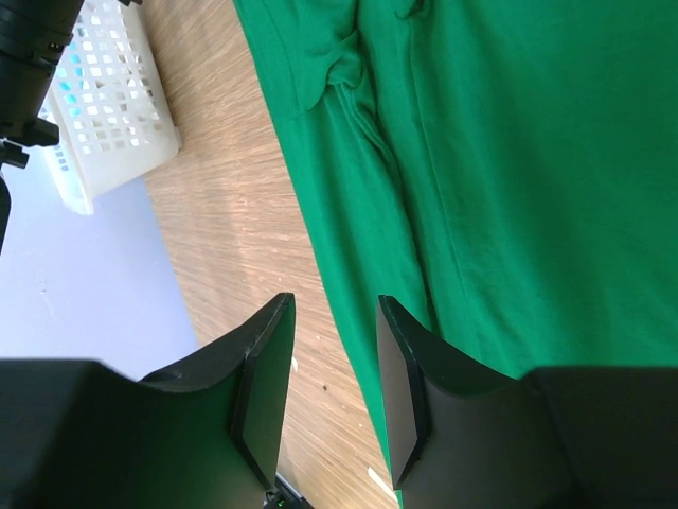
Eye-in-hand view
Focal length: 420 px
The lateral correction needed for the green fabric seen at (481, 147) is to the right.
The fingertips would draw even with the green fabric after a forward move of 4.5 cm.
